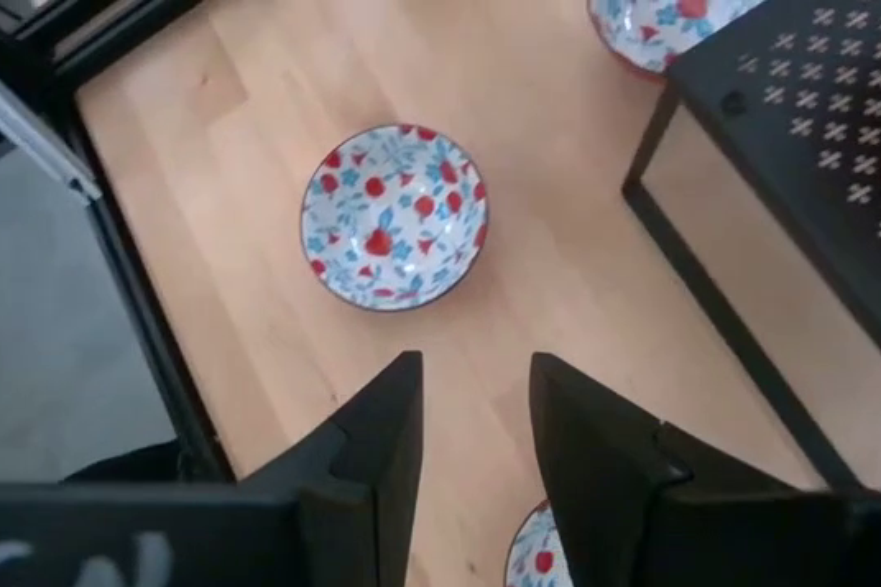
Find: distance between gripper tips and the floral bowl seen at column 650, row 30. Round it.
35 centimeters
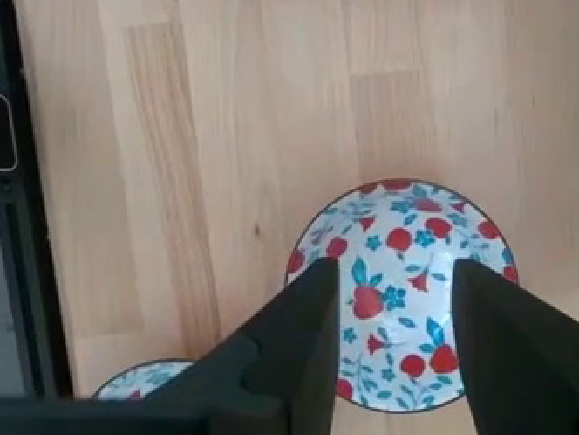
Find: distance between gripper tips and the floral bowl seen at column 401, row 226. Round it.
22 centimeters
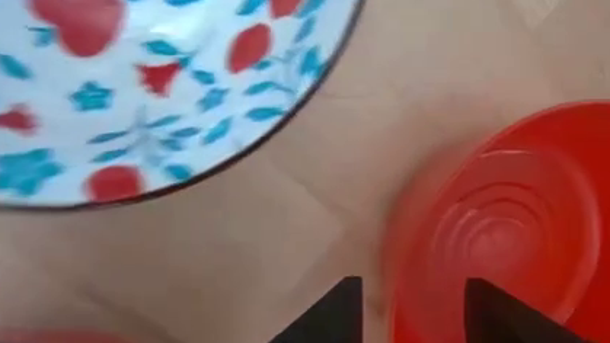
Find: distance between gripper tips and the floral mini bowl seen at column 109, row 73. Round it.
10 centimeters
